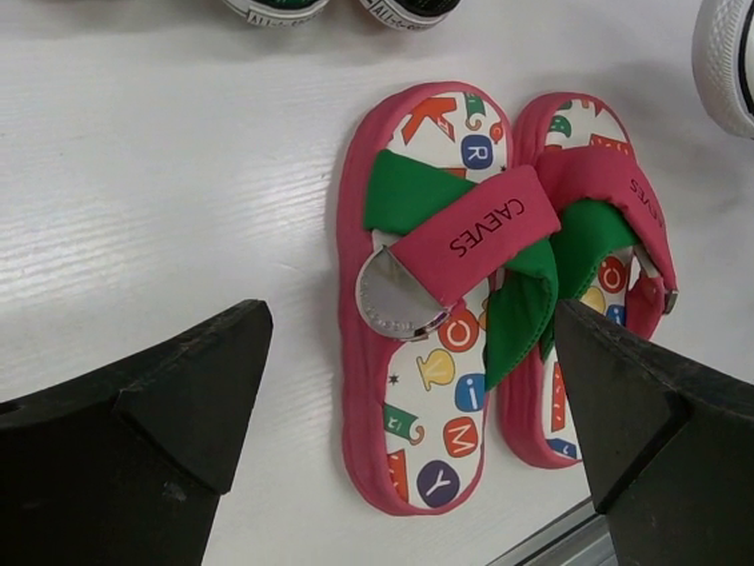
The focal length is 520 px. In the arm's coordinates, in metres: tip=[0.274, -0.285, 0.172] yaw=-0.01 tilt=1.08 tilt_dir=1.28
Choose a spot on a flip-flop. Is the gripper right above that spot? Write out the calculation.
Flip-flop: at (434, 215)
Going straight down, the gripper lands at: (287, 313)
Error right in the picture ≈ 0.060 m
Error up in the picture ≈ 0.050 m
Picture right, in the arm's axes = (cos(yaw), sin(yaw)) = (cos(-0.01), sin(-0.01)) = (1.000, -0.010)
Picture up, in the arm's axes = (-sin(yaw), cos(yaw)) = (0.010, 1.000)
Move = error right * picture right + error up * picture up = 0.060 * (1.000, -0.010) + 0.050 * (0.010, 1.000) = (0.060, 0.049) m
New position = tip + move = (0.274, -0.285) + (0.060, 0.049) = (0.334, -0.236) m
Distance to move = sqrt(0.060^2 + 0.049^2) = 0.077 m
Lined up (within 0.02 m)? 0.077 >= 0.02, so no
